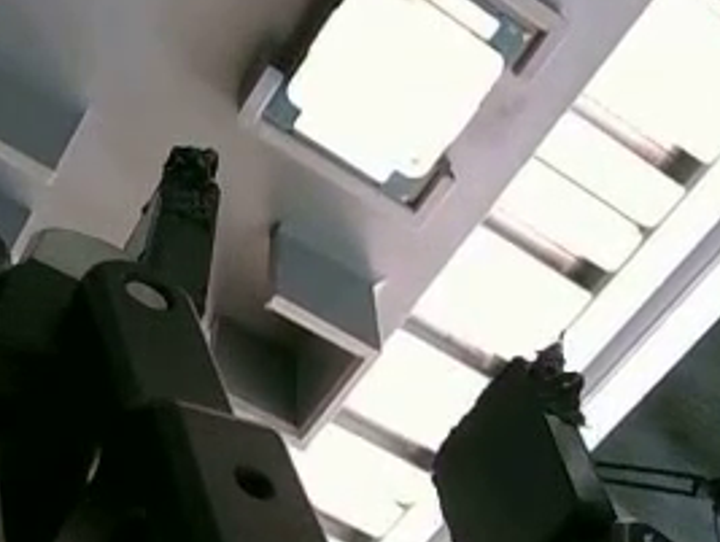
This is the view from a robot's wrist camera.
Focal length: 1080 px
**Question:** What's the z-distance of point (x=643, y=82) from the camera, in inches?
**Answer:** 11.7in

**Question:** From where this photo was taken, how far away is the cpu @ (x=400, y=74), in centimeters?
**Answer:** 27.0cm

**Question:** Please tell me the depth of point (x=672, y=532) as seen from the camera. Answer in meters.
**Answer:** 1.345m

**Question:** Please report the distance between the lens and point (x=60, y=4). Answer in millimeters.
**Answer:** 273mm

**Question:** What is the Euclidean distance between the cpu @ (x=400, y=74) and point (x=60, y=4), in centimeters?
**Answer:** 8.7cm

